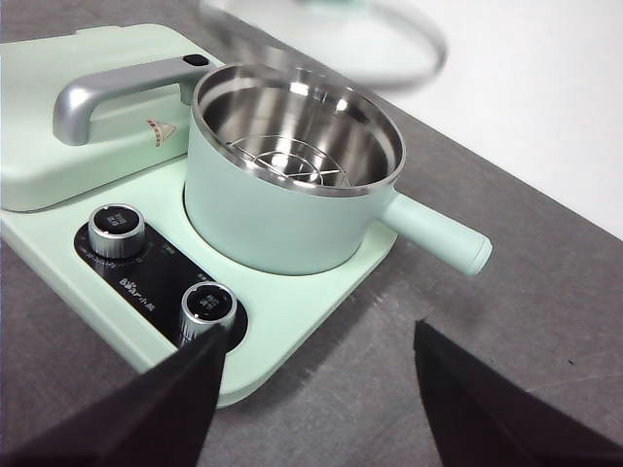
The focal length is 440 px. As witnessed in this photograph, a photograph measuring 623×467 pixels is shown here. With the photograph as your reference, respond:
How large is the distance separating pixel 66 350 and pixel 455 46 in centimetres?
62.1

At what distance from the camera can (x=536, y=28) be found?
58.3 cm

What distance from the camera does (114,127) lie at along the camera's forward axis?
1.053 feet

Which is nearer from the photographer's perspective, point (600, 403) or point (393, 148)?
point (393, 148)

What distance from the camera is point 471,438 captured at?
0.09 m

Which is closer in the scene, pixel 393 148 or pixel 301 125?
pixel 393 148

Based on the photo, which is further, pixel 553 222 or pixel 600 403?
pixel 553 222

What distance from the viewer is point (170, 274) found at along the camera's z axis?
292 mm

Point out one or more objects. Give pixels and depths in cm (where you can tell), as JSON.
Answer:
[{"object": "steamer", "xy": [293, 186], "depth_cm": 26.4}, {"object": "wire rack", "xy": [283, 161]}]

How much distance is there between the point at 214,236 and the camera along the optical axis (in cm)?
31.4

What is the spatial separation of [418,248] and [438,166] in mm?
191

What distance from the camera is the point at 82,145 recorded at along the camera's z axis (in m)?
0.30

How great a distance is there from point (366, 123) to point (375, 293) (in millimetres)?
158

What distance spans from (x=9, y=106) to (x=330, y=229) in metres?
0.24

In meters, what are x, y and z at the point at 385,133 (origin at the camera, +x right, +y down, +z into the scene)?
(0.052, -0.077, 0.341)

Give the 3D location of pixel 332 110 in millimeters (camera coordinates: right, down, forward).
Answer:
(11, -103, 370)

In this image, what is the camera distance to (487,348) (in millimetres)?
407

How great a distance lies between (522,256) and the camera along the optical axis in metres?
0.53
